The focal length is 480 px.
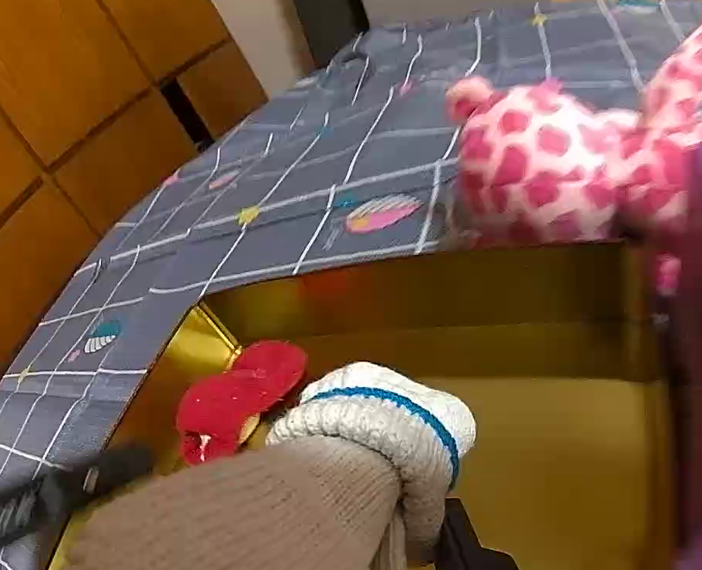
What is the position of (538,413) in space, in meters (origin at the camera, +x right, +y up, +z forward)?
(0.086, -0.056, 0.199)

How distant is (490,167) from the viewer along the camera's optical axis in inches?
8.68

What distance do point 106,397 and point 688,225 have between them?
1.389 feet

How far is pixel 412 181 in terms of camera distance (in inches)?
15.85

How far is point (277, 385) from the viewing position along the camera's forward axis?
0.256 meters

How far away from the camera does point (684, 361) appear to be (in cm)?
12.0

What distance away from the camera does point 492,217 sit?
0.232 metres

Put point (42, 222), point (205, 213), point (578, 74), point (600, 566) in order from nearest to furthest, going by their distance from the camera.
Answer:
point (600, 566) < point (578, 74) < point (205, 213) < point (42, 222)

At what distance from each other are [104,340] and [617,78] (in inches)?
24.87

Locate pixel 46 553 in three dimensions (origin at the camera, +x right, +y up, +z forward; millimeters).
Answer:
(-232, -186, 260)

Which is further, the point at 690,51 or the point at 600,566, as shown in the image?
the point at 690,51

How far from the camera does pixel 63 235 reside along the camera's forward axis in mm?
805

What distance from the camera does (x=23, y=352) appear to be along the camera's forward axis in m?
0.584

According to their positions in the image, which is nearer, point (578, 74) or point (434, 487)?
point (434, 487)

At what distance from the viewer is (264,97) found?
1.385m

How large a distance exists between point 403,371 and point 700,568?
180 millimetres

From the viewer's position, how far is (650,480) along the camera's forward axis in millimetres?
152

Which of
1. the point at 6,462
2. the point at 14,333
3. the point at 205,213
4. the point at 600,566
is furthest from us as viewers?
the point at 14,333

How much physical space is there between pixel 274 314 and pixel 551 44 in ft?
1.744

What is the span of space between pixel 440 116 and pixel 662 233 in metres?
0.342

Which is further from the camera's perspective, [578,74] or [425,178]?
[578,74]

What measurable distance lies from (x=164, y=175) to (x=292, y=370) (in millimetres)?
934

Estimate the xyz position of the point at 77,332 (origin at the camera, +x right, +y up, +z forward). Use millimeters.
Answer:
(-338, -44, 520)
